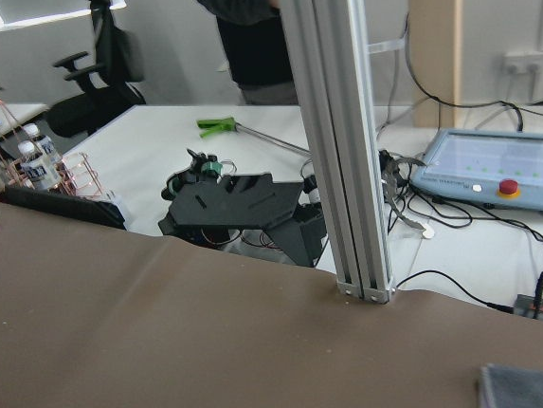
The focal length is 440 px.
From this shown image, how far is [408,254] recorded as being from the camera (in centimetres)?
73.5

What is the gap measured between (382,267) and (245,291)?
0.680 ft

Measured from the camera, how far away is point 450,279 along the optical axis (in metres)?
0.671

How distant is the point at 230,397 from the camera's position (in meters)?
0.499

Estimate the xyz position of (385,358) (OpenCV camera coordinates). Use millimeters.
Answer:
(127, 172, 488)

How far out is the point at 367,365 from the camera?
0.487 m

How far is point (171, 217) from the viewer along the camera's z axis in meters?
0.785

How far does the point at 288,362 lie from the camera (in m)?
0.515

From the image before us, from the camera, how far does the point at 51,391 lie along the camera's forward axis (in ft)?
1.864

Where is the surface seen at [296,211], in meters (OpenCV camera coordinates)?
(0.041, 0.012, 0.721)

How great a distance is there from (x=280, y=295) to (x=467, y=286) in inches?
11.27

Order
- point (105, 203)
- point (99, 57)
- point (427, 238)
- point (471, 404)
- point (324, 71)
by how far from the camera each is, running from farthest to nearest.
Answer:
point (99, 57), point (105, 203), point (427, 238), point (471, 404), point (324, 71)

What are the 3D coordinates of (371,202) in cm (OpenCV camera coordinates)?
(10.2, -0.1, 45.0)

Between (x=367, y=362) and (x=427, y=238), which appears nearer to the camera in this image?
(x=367, y=362)

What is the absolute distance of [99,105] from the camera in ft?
8.907

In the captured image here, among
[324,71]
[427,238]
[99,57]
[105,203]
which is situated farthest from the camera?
[99,57]

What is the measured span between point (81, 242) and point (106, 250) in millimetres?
75

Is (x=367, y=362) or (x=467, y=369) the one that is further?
(x=367, y=362)

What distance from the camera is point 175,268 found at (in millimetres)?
697

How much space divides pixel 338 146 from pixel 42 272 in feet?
2.018

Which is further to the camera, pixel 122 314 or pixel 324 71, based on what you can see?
pixel 122 314

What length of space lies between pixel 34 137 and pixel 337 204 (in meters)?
0.877

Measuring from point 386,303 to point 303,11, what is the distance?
35.5 centimetres
